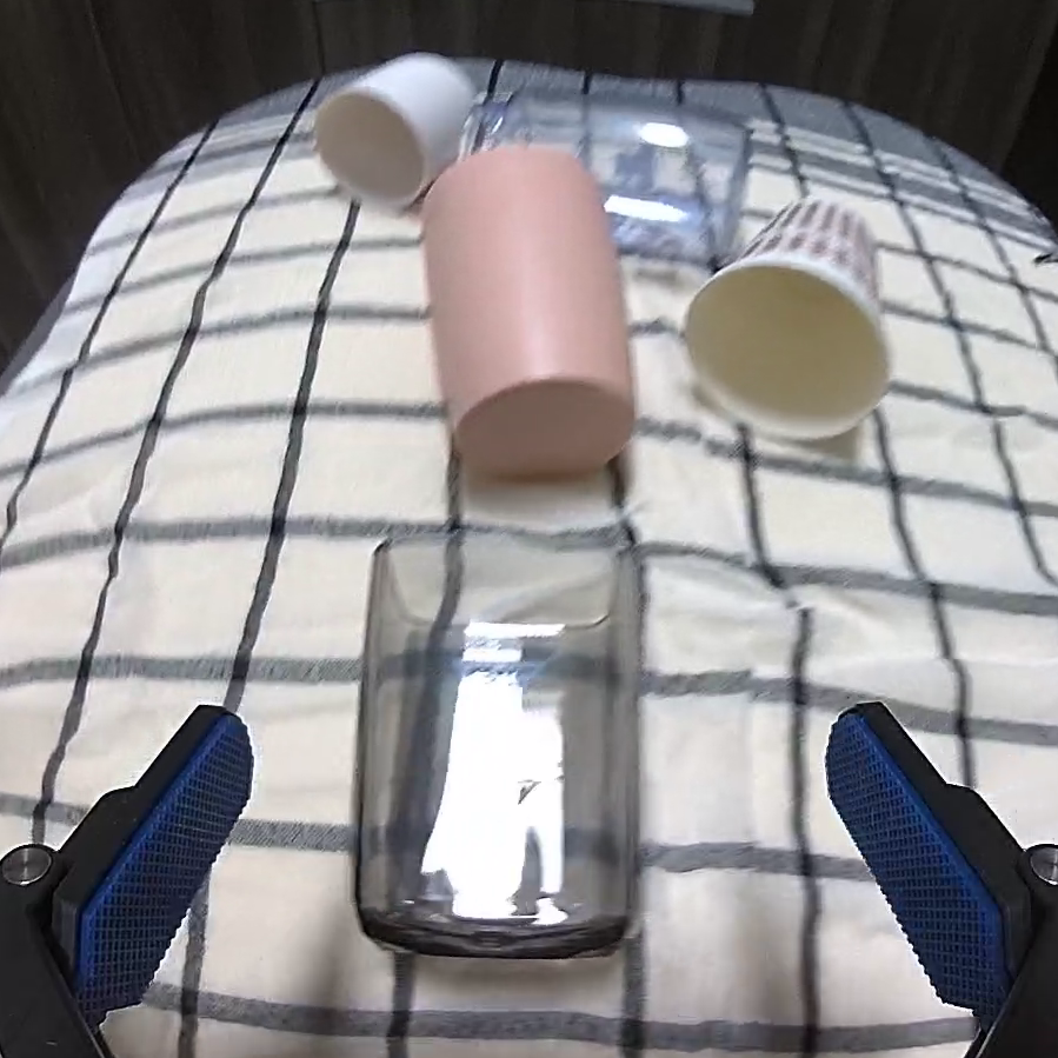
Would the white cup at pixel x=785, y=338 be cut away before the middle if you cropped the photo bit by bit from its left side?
no
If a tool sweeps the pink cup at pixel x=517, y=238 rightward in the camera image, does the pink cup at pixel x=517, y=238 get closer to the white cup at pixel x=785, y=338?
yes
